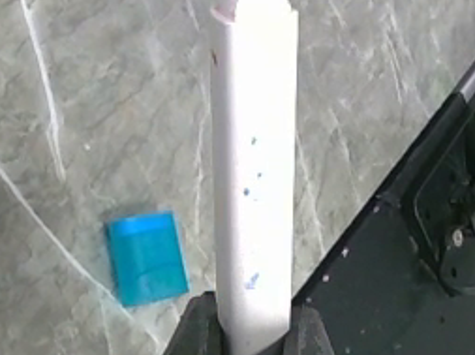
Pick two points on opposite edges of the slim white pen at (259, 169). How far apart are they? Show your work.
True span ~ 1.2 cm
Endpoints: (214, 169), (293, 169)
Span in the image = 293 - 214 = 79 px
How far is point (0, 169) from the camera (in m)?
0.230
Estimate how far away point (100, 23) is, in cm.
26.5
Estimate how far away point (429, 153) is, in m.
0.432
